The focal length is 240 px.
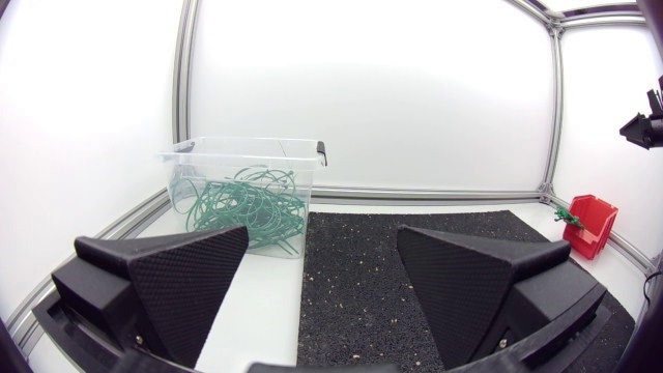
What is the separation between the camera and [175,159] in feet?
1.008

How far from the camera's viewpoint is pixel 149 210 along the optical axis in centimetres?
40.8

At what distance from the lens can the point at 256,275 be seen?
32.1cm

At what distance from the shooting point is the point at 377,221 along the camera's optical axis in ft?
1.623

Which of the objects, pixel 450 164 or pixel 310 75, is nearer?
pixel 310 75

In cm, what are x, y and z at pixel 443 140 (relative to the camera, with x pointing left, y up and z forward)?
(-35.7, 8.4, 61.9)

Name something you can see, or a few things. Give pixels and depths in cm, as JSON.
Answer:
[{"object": "bin", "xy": [243, 146], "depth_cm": 47.6}]

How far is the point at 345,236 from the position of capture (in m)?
0.430

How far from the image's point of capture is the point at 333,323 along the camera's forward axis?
0.753ft

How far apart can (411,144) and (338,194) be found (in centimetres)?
24.8

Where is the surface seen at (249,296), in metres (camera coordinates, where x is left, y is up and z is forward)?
(0.098, -0.173, 0.273)

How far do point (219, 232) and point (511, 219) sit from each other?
71.3 cm

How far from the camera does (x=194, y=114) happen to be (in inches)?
22.94

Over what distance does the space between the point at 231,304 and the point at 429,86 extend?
0.664m

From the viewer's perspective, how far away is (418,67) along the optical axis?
561mm

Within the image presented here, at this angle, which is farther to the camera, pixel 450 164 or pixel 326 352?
pixel 450 164

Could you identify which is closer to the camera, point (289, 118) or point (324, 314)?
point (324, 314)

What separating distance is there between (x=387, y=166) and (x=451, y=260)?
1.948ft
